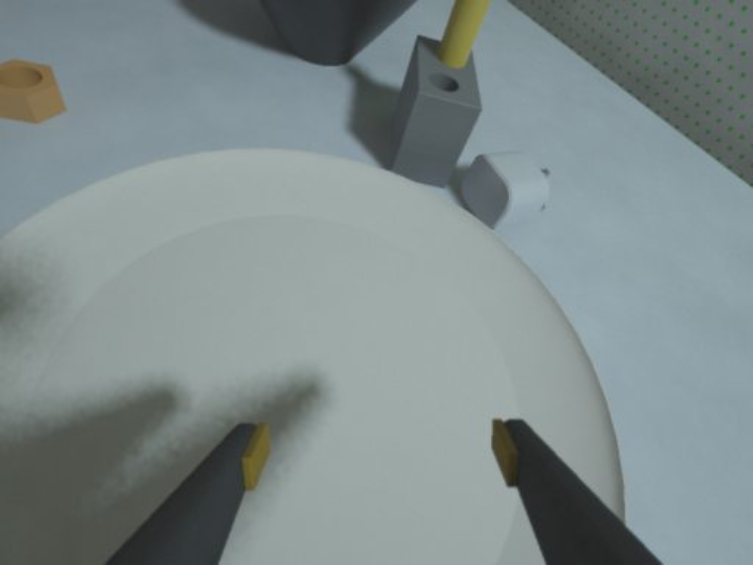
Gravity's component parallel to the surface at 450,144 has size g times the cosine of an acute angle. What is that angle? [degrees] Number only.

0

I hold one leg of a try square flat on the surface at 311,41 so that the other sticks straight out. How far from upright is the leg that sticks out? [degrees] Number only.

56

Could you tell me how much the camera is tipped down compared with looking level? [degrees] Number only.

52

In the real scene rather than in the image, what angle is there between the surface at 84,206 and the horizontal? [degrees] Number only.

29

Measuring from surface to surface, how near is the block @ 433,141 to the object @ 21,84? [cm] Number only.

19.7

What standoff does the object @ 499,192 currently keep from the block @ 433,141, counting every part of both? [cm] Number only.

0.9

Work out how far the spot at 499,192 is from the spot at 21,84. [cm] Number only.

28.6

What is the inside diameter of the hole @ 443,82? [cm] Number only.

1.9

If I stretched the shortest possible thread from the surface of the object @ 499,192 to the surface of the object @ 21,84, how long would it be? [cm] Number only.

24.5

